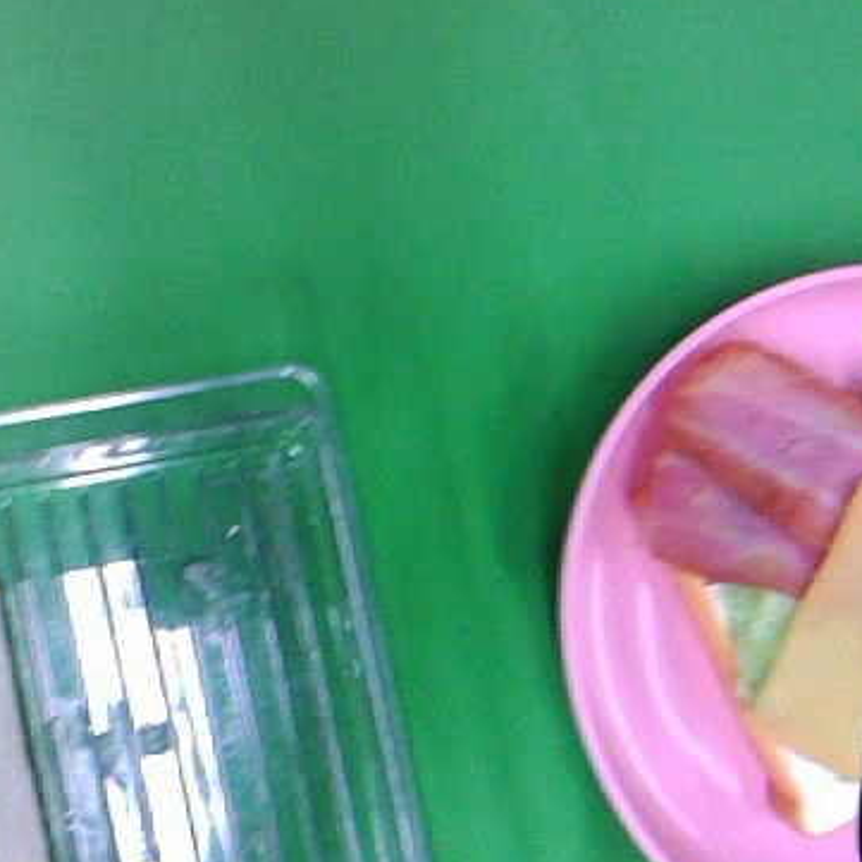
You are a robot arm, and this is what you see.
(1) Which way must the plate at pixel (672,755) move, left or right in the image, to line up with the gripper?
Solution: Left.
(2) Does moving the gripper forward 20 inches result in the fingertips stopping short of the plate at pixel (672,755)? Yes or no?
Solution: No.
